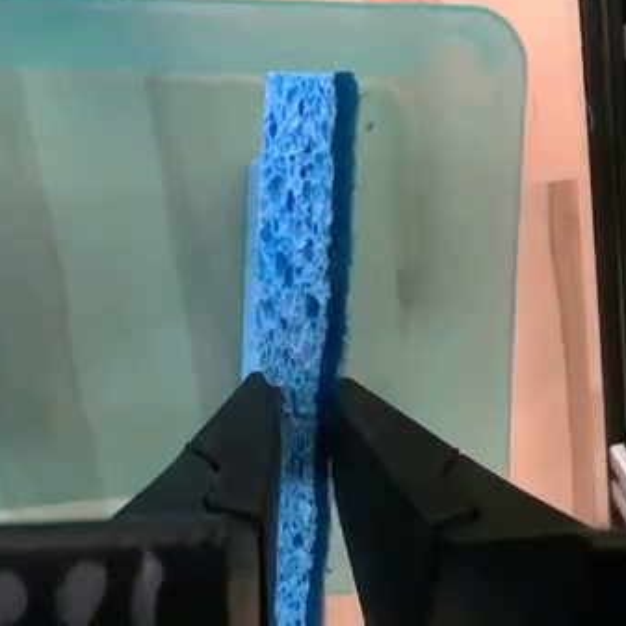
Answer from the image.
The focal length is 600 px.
| the blue sponge at 303,218 L-R distance from jaws | 0.2 cm left |
| side shift to align with the translucent green tray at 103,236 | 7.0 cm left |
| remaining fingertip advance to the translucent green tray at 103,236 | 13.0 cm |
| camera range to the blue sponge at 303,218 | 10.1 cm |
